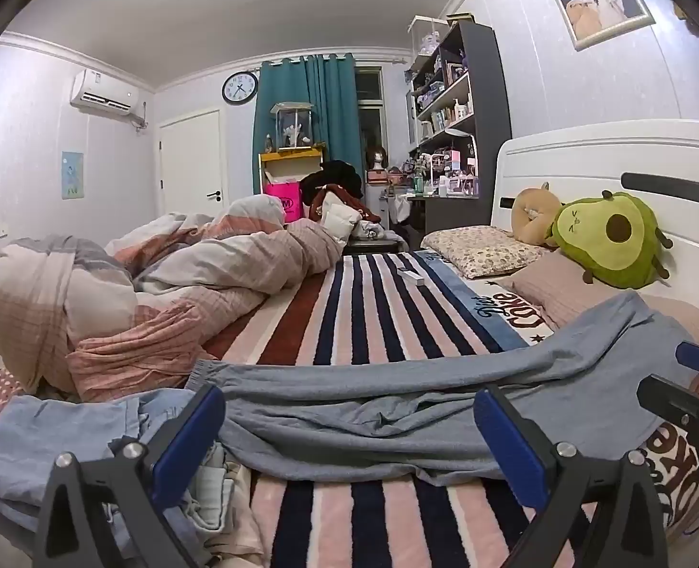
Question: the depth at the point at (344, 83)?
Answer: Approx. 2529 mm.

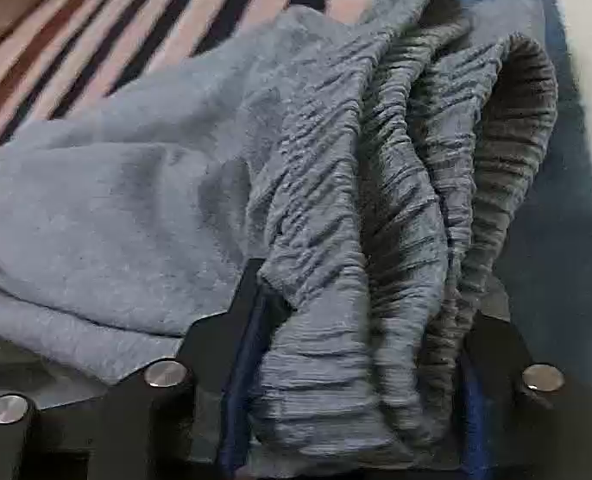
Question: the depth at the point at (556, 21)?
Answer: Approx. 190 mm.

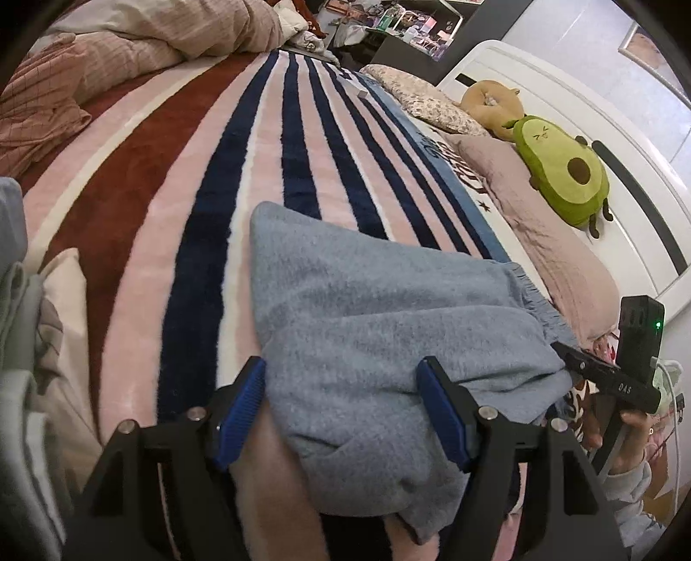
Question: the depth at the point at (262, 287)?
Answer: Approx. 135 mm.

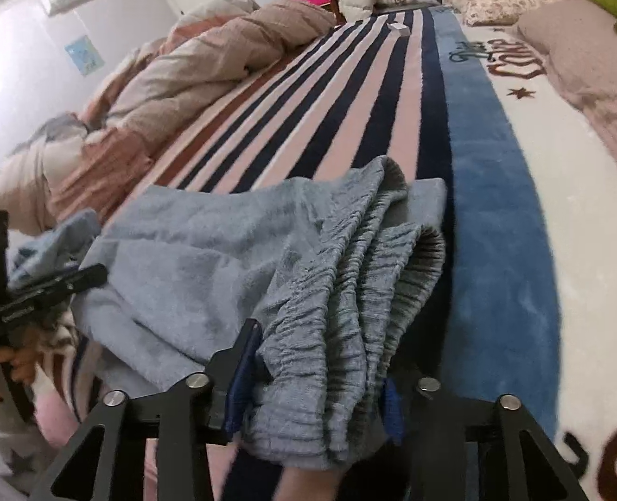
Question: the depth at the point at (242, 466)?
Answer: Approx. 119 mm.

